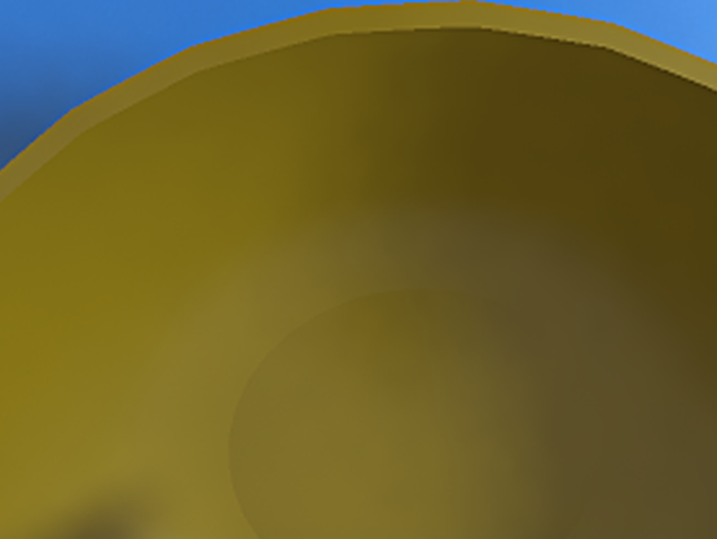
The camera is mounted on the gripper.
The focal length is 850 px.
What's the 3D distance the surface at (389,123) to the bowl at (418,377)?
5.8 cm
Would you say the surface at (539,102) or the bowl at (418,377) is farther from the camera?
the bowl at (418,377)
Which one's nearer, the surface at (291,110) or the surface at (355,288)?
the surface at (291,110)
